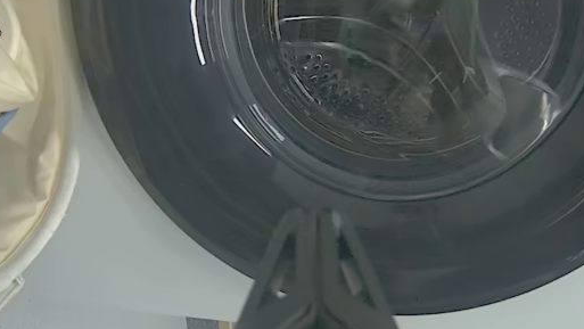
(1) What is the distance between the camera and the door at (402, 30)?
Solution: Around 45.2 cm
